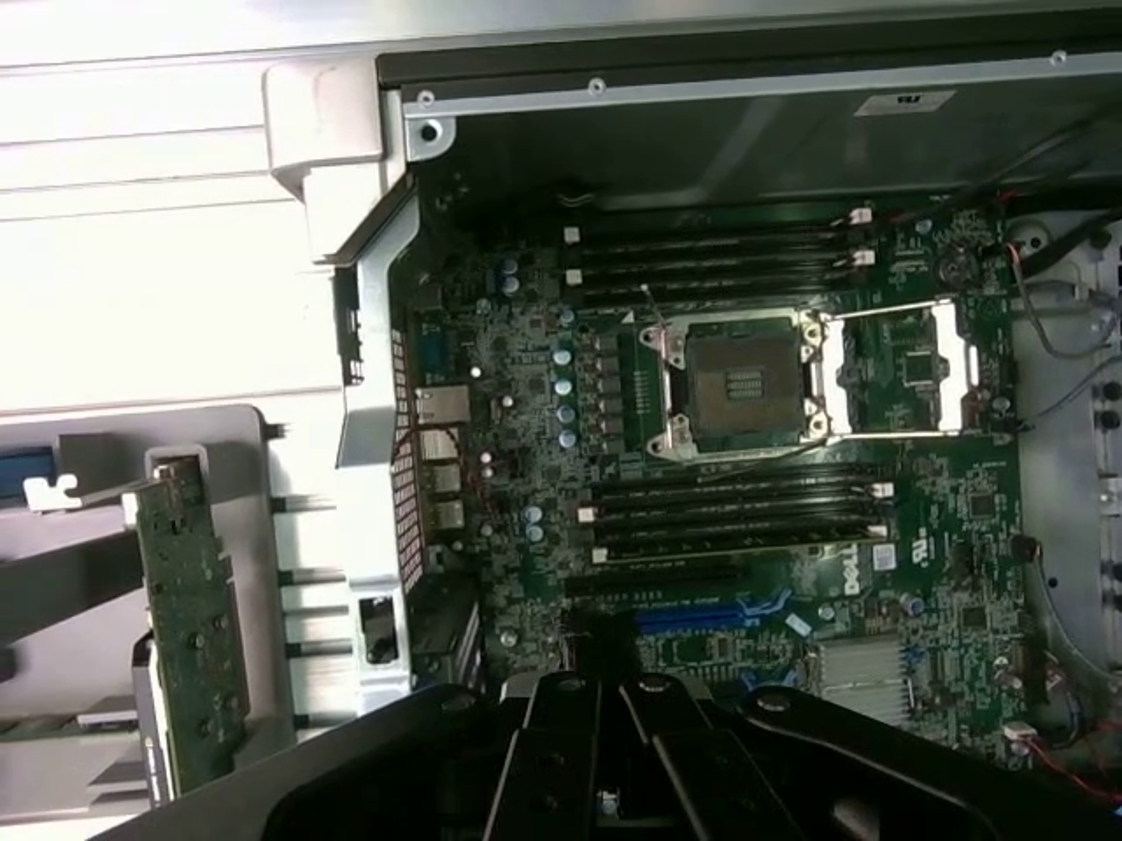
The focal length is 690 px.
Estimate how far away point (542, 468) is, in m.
0.350
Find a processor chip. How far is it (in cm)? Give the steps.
Location: (745, 377)
Edge pixels: (689, 387), (801, 378)
Size in pixels = √((801 - 689)² + (387 - 378)²) = 112 px
Physical size ≈ 5.7 cm
Depth = focal length × physical size / size in pixels = 690 × 5.7 / 112 = 35.1 cm
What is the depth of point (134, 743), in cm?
36.5
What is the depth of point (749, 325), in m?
0.350
